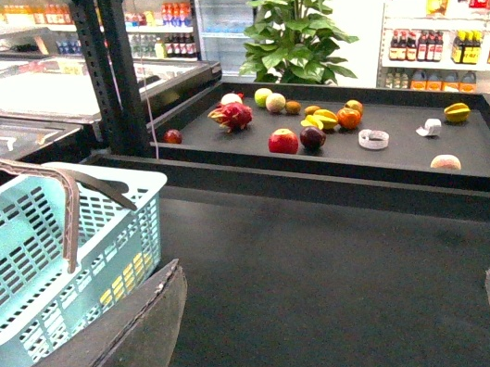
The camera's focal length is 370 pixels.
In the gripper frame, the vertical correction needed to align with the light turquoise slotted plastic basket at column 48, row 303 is 9.9 in down.
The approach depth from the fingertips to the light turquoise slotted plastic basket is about 8.4 in.
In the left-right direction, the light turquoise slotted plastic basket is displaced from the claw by 11.4 in left.
